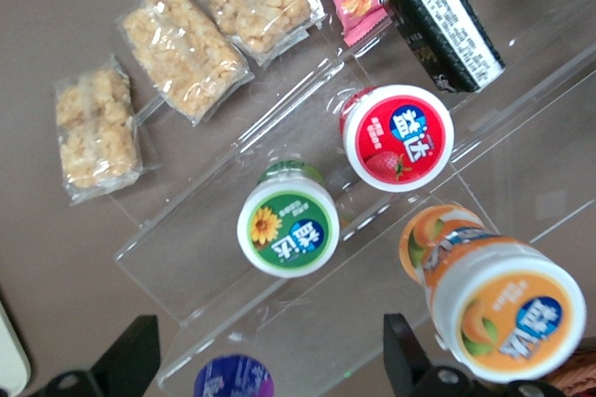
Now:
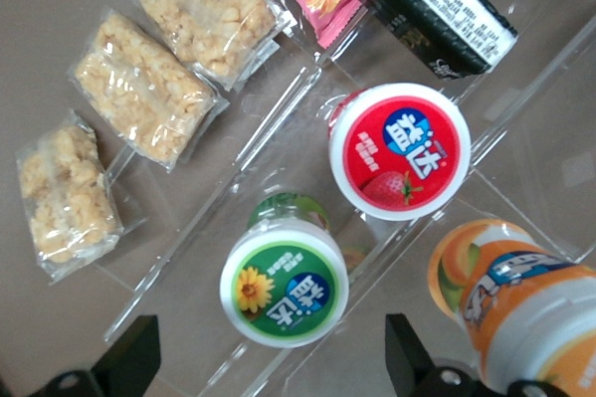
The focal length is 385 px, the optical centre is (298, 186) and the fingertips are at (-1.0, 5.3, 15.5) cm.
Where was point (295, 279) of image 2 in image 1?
[299, 223]
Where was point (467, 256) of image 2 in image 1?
[433, 227]
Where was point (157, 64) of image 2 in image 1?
[202, 30]
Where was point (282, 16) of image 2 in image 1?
[317, 11]
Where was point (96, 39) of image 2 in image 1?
out of view
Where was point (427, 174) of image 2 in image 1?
[416, 159]
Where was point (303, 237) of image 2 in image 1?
[311, 191]
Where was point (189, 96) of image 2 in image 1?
[226, 63]
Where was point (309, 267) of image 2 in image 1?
[312, 215]
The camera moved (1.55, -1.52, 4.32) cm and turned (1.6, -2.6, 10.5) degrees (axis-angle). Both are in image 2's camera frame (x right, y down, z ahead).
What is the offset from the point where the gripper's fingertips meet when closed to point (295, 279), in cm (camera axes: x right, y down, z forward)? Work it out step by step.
Match in image 1: (299, 223)
Lens distortion: small
Corrected for the turn = (299, 223) rotated by (-1.6, 2.6, -10.5) degrees = (324, 231)
Parallax in y = 231 - 279 = -48 px
Pixels from centre = 231 - 186 = 45 px
Depth = (focal length * move down - pixels from centre * move ahead) / parallax = (385 * (-1.52) - 45 * 4.32) / (-48) = (-585.2 - 194.4) / (-48) = -779.6 / (-48) = 16.2 cm
Right of the camera = (x - centre x) * depth / focal length = (295 - 298) * 16.2 / 385 = -0.1 cm
Down from the camera = (y - centre y) * depth / focal length = (279 - 186) * 16.2 / 385 = 3.9 cm
From the fingertips = (right, down, depth) - fingertips = (-0.1, 3.9, 16.2) - (-1.0, 5.3, 15.5) = (0.9, -1.4, 0.7) cm
Is that point where the fingertips would close? maybe
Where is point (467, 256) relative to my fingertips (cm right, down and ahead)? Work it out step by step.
Match in image 1: (433, 227)
Lens distortion: small
Corrected for the turn = (433, 227) rotated by (-1.6, 2.6, -10.5) degrees = (460, 211)
Parallax in y = 211 - 256 = -45 px
Pixels from centre = 211 - 186 = 25 px
Depth = (focal length * move down - pixels from centre * move ahead) / parallax = (385 * (-1.52) - 25 * 4.32) / (-45) = (-585.2 - 108) / (-45) = -693.2 / (-45) = 15.4 cm
Right of the camera = (x - centre x) * depth / focal length = (467 - 298) * 15.4 / 385 = 6.8 cm
Down from the camera = (y - centre y) * depth / focal length = (256 - 186) * 15.4 / 385 = 2.8 cm
From the fingertips = (right, down, depth) - fingertips = (6.8, 2.8, 15.4) - (-1.0, 5.3, 15.5) = (7.8, -2.5, -0.1) cm
Is that point where the fingertips would close? no
